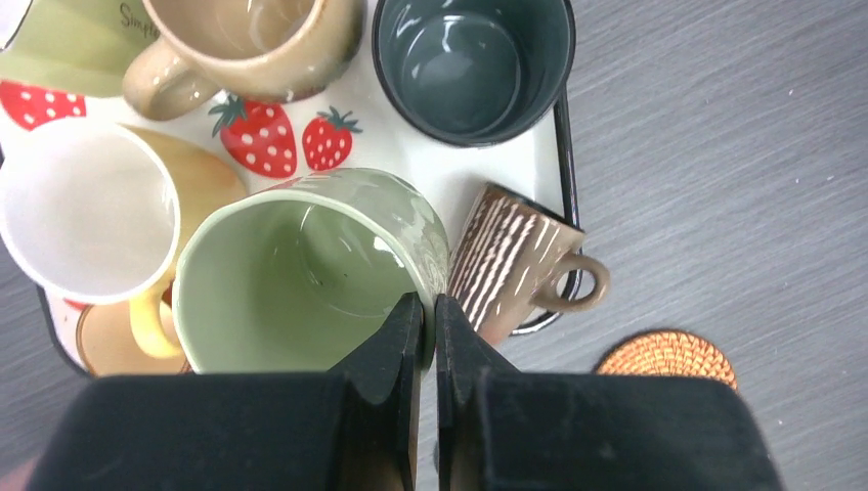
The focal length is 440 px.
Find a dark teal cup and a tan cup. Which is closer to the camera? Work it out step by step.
Dark teal cup: at (471, 55), depth: about 26.8 cm
Tan cup: at (516, 255), depth: about 23.4 cm
Compare the depths: 23.4 < 26.8
Closer to the camera: tan cup
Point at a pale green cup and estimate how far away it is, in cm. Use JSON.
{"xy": [302, 260], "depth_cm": 20.0}
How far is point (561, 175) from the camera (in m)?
0.279
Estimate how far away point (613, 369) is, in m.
0.308
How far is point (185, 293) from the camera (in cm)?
13.6
